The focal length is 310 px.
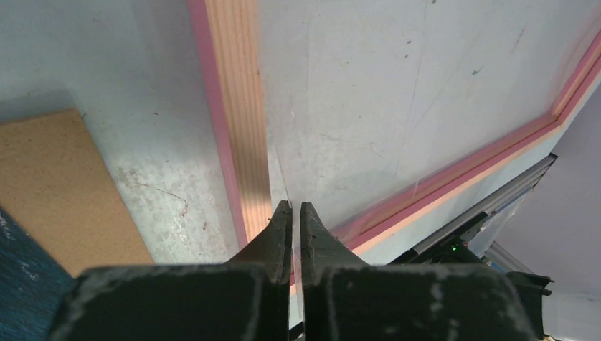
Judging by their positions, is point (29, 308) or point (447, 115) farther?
point (447, 115)

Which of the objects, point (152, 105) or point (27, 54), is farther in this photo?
point (152, 105)

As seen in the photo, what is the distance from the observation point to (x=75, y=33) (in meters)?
0.09

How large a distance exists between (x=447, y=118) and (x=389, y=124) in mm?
72

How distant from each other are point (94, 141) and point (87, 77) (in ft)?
0.07

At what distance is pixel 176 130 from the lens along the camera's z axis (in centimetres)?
12.3

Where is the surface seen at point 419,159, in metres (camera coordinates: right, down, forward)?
(0.102, -0.010, 0.261)

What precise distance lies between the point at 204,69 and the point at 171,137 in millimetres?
30

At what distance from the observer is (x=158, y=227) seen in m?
0.15

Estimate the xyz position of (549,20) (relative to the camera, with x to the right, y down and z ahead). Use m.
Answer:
(0.198, -0.119, 0.241)

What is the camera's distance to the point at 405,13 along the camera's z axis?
15.4cm

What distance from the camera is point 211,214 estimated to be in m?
0.16

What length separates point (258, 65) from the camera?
0.11 meters

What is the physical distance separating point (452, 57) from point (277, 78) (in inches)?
5.14

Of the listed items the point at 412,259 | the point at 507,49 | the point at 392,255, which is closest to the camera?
the point at 507,49

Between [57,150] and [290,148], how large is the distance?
99 mm

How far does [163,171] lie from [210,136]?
0.081ft

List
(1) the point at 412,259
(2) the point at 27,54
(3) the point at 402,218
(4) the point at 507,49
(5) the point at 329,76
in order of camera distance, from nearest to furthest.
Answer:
(2) the point at 27,54
(5) the point at 329,76
(4) the point at 507,49
(3) the point at 402,218
(1) the point at 412,259

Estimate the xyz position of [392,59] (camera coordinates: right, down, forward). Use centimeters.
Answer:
(5.1, -6.1, 16.8)

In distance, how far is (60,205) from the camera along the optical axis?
111 millimetres

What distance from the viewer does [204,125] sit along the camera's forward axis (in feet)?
0.42

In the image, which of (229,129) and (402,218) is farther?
(402,218)

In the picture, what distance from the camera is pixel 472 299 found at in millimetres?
32
